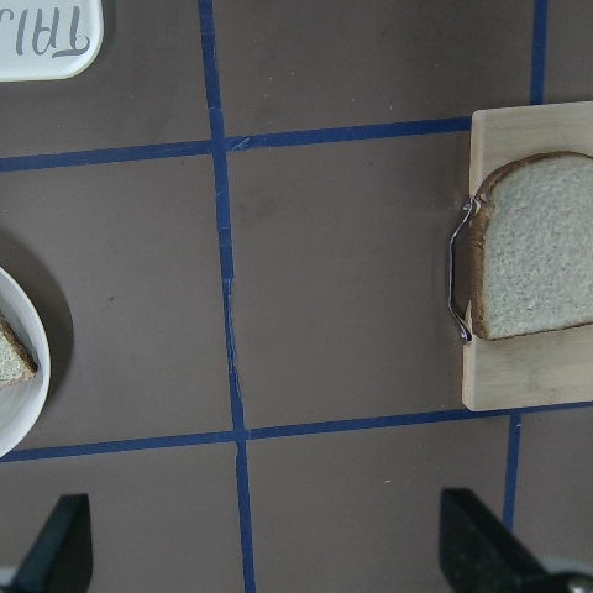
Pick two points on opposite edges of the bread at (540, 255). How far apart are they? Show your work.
Real size ≈ 13.4 cm
Edges: (540, 155), (540, 331)
Size in the image = 331 - 155 = 176 px
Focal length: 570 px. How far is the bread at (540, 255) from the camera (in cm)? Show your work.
Distance from the camera = focal length × real size / size in the image = 570 × 13.4 / 176 = 43.4 cm
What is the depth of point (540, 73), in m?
0.417
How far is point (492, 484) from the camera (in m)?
0.508
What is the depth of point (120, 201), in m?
0.430
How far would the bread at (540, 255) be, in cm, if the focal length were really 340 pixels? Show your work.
Distance from the camera = focal length × real size / size in the image = 340 × 13.4 / 176 = 25.9 cm
